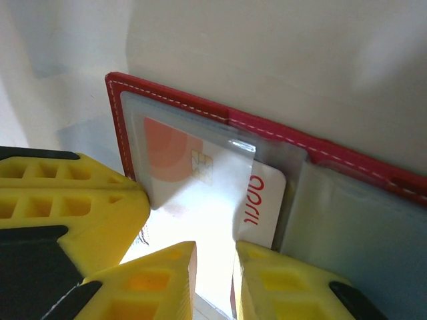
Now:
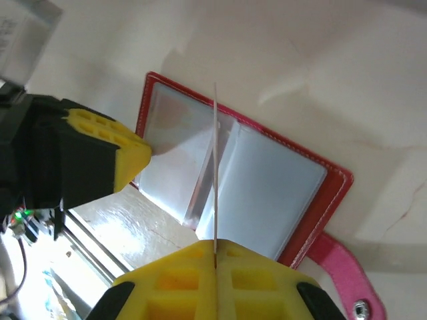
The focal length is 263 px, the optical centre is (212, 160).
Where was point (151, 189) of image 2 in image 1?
hidden
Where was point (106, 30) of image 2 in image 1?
[42, 19]
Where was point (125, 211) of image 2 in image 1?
hidden
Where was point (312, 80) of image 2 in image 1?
out of view
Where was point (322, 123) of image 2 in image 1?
out of view
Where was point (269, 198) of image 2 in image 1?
out of view
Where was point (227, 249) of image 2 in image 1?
on the gripper
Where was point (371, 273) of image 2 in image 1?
out of view
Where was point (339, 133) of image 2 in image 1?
out of view
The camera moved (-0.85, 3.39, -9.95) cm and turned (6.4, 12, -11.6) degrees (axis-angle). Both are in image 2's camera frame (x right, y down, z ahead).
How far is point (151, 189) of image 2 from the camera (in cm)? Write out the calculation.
Match in image 1: hidden, so can't triangulate
Estimated depth ≈ 22.0 cm
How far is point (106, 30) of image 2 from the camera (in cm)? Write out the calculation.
Match in image 1: (42, 19)
Lens distortion: small
Corrected for the turn = (42, 19) rotated by (-6.4, -12, 11.6) degrees = (1, -3)
Disparity in x = 1 - 106 = -105 px
Pixels from centre = 1 - 212 = -211 px
Depth = (focal length * move right - pixels from centre * move ahead) / disparity = (263 * (-0.85) - (-211) * (-9.95)) / (-105) = (-223.55 - 2099.45) / (-105) = -2323 / (-105) = 22.1 cm
